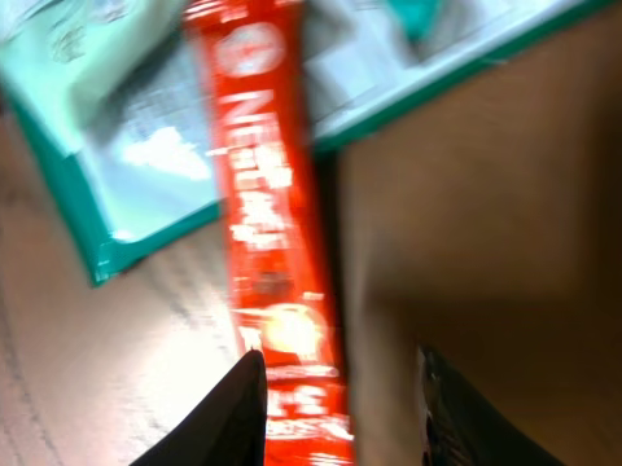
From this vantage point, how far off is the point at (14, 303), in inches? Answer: 6.4 in
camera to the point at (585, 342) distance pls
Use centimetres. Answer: 12.6 cm
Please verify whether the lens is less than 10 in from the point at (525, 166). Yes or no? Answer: yes
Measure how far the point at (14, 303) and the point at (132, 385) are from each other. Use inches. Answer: 2.2 in
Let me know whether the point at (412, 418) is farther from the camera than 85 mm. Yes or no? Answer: yes
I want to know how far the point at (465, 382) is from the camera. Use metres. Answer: 0.072 m
